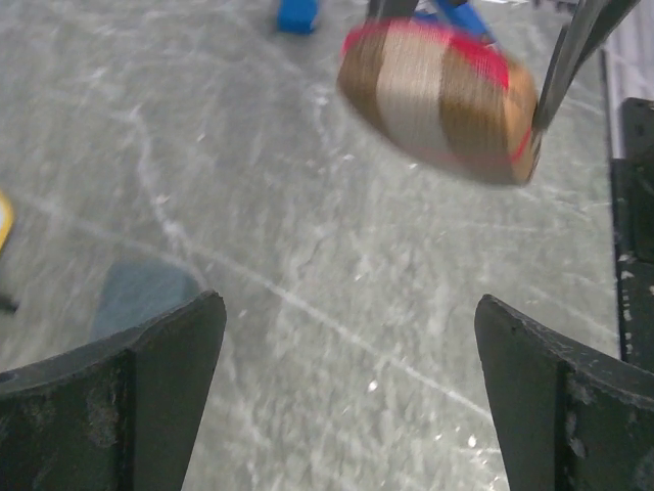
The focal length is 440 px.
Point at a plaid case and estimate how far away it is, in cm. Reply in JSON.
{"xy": [431, 86], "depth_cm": 11.5}
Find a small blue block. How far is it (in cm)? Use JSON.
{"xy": [289, 25], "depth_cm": 49.8}
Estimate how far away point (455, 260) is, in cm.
42.7
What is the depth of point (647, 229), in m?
0.44
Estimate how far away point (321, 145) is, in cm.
46.1
